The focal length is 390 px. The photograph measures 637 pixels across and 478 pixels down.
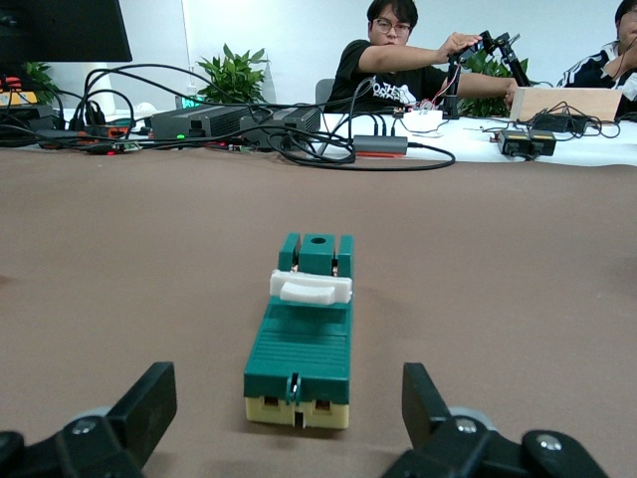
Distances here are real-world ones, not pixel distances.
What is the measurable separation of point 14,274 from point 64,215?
0.415 ft

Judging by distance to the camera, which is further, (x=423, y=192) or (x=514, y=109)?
(x=514, y=109)

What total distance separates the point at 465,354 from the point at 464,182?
13.63 inches

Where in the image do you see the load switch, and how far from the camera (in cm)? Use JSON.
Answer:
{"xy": [302, 344], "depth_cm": 16.9}

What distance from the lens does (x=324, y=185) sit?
48.8 centimetres

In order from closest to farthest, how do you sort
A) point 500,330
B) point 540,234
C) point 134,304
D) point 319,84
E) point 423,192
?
1. point 500,330
2. point 134,304
3. point 540,234
4. point 423,192
5. point 319,84

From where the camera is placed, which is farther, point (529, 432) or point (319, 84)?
point (319, 84)

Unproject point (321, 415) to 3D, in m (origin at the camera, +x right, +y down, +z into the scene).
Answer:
(0.000, 0.071, 0.158)

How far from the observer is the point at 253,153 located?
0.652 meters

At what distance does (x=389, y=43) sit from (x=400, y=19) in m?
0.096

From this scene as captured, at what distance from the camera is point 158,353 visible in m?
0.206

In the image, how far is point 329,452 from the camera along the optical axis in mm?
153

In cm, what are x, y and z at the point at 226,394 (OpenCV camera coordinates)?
(-4.4, 7.1, 18.0)

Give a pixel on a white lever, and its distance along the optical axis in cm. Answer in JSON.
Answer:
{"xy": [311, 289], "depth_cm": 17.4}

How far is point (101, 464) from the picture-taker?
85 millimetres

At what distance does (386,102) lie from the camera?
63.78 inches

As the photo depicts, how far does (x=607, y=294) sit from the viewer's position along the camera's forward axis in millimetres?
261

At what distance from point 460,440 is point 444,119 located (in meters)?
1.185

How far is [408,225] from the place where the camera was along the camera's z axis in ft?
1.221
